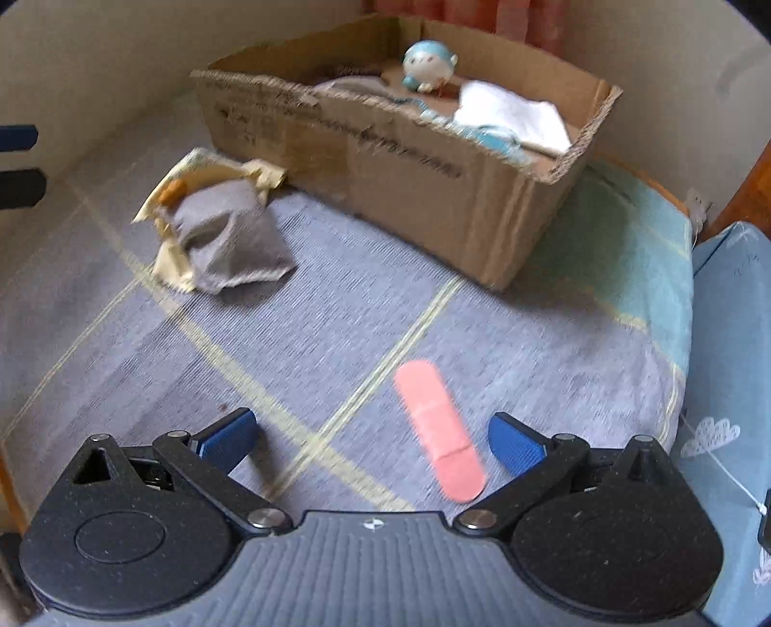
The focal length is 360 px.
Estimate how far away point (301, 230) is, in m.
0.205
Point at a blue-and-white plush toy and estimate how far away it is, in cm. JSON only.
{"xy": [428, 60], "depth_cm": 24.3}
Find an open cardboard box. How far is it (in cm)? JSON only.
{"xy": [410, 163], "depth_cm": 14.8}
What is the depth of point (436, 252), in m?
0.184
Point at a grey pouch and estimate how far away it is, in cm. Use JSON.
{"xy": [222, 237], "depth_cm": 17.6}
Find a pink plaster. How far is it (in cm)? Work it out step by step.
Pixel: (438, 429)
Edges: (418, 441), (462, 420)
Size in the image = √((462 - 418)² + (441 - 420)²) = 49 px
Real size ≈ 2.1 cm
Depth = focal length × real size / size in the image = 360 × 2.1 / 49 = 15.4 cm
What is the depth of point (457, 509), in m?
0.133
